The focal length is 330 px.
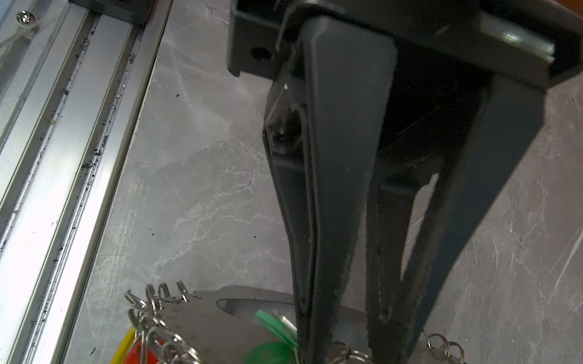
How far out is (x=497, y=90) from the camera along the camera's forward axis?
8.3 centimetres

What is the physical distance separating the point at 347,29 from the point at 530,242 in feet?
1.141

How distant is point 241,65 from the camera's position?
12.8 centimetres

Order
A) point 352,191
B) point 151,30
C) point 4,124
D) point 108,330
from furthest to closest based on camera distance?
1. point 151,30
2. point 4,124
3. point 108,330
4. point 352,191

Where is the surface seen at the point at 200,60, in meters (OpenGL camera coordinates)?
(-0.072, 0.090, -0.272)

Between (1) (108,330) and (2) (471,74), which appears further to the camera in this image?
(1) (108,330)

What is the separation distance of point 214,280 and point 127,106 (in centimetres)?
13.0

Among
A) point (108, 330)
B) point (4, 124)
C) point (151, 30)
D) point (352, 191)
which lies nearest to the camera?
point (352, 191)

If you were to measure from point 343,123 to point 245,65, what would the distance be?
0.065 meters

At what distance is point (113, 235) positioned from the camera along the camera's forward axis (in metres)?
0.200

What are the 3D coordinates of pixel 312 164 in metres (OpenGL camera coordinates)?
(0.005, 0.004, -0.079)

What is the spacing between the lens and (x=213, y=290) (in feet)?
0.670

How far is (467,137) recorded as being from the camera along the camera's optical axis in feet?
0.278

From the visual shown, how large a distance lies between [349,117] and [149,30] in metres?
0.248

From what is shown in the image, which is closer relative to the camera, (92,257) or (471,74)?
(471,74)

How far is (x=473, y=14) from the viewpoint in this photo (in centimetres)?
8.5

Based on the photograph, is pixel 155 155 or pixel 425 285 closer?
pixel 425 285

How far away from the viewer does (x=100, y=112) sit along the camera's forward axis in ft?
0.758

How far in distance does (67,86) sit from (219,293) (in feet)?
0.541

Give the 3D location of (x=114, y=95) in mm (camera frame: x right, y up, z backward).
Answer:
(-123, 56, -239)

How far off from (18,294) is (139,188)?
0.264ft

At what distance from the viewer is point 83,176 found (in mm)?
211

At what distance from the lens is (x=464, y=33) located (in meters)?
0.083
